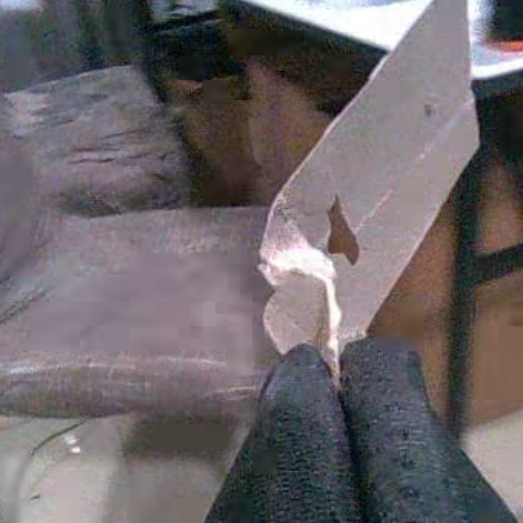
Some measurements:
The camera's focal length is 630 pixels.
What would a ruler say the torn pinkish cardboard strip is, lengthwise? [cm] Roughly is fine. 8 centimeters.
Estimate the distance between the camera and the torn pinkish cardboard strip. [cm] Roughly is fine. 13 centimeters.
